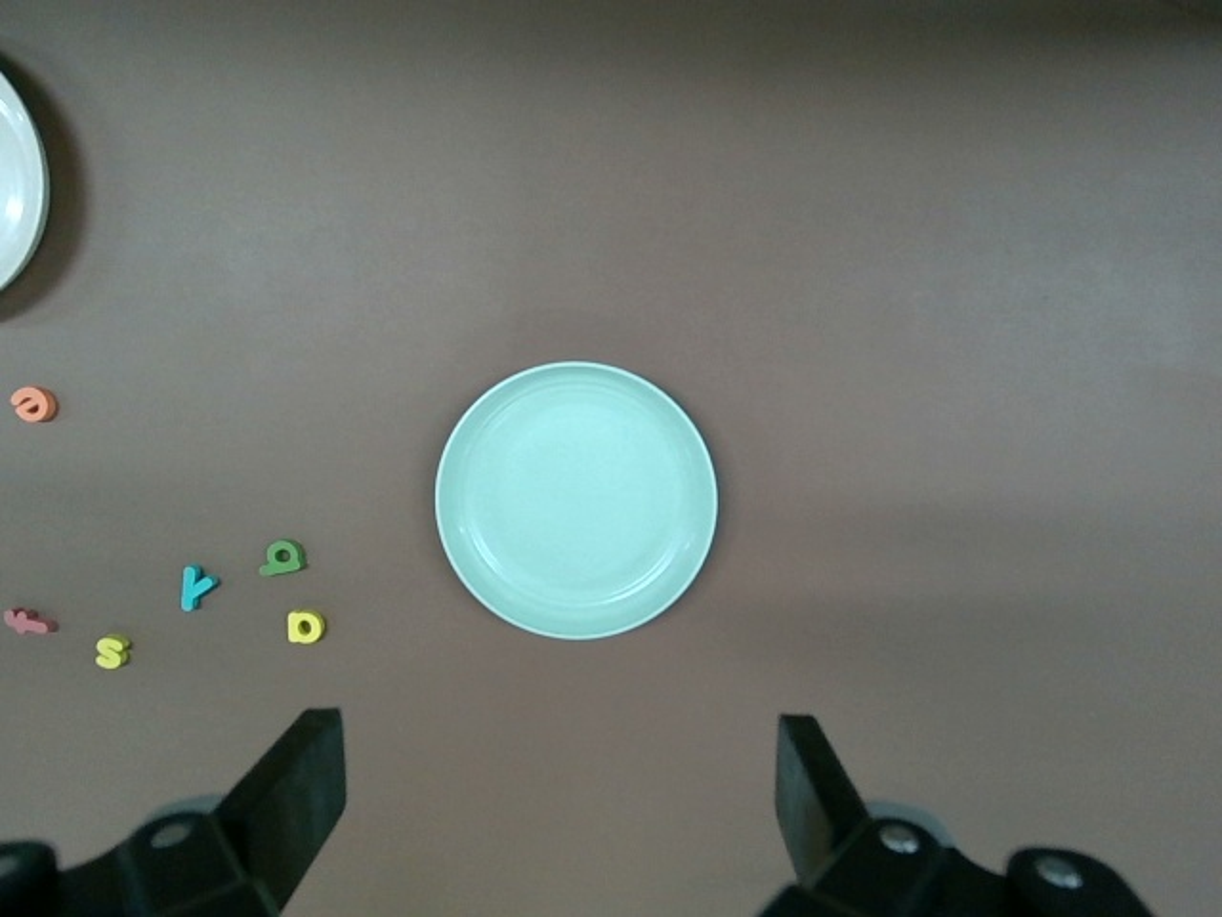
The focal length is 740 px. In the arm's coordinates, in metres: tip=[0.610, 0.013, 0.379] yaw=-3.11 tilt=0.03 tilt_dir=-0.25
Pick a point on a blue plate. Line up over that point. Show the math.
Blue plate: pixel (575, 476)
Going straight down, the gripper lands at: (611, 488)
Offset right in the image ≈ -0.026 m
Offset up in the image ≈ 0.009 m
Image right, in the arm's axes = (cos(yaw), sin(yaw)) = (cos(-3.11), sin(-3.11)) = (-1.000, -0.032)
Image up, in the arm's axes = (-sin(yaw), cos(yaw)) = (0.032, -1.000)
Move = offset right * image right + offset up * image up = -0.026 * (-1.000, -0.032) + 0.009 * (0.032, -1.000) = (0.026, -0.008) m
New position = tip + move = (0.610, 0.013) + (0.026, -0.008) = (0.636, 0.005) m
Length of the move = sqrt(0.026^2 + (-0.008)^2) = 0.027 m
Lined up before moving (within 0.02 m)? 0.027 >= 0.02, so no
